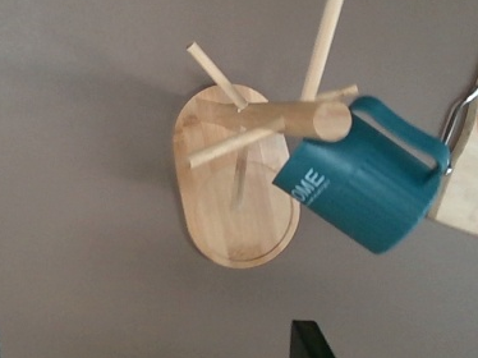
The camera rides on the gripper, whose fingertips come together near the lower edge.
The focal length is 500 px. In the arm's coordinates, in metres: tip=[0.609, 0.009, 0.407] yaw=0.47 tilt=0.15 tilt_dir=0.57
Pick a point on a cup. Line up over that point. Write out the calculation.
Cup: pixel (371, 191)
Spot straight below the gripper: (112, 192)
Error right in the image ≈ 0.171 m
Error up in the image ≈ 0.028 m
Image right, in the arm's axes = (cos(yaw), sin(yaw)) = (cos(0.47), sin(0.47)) = (0.892, 0.453)
Image up, in the arm's axes = (-sin(yaw), cos(yaw)) = (-0.453, 0.892)
Move = error right × image right + error up × image up = 0.171 × (0.892, 0.453) + 0.028 × (-0.453, 0.892) = (0.140, 0.102) m
New position = tip + move = (0.609, 0.009) + (0.140, 0.102) = (0.749, 0.111) m
Distance to move = √(0.140² + 0.102²) = 0.173 m
Lined up already (within 0.02 m)? 0.173 ≥ 0.02, so no
